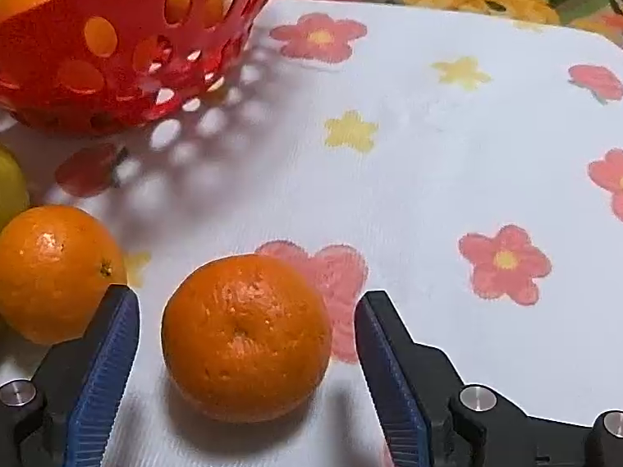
Query: How wide do my fingers need to spread to hold the orange near (247,336), in cm?
Result: 4.5 cm
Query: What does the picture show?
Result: A gripper's two fingers are on either side of an orange fruit on a flowered white cloth, with another orange fruit and a red basket nearby.
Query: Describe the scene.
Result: An orange citrus fruit sits between two black and blue gripper fingers on a white cloth printed with pink and yellow flowers. Another orange fruit is to its left, with part of a yellow-green object at the photo's edge. A red basket with holes stands at the upper left, casting a dotted shadow on the cloth.
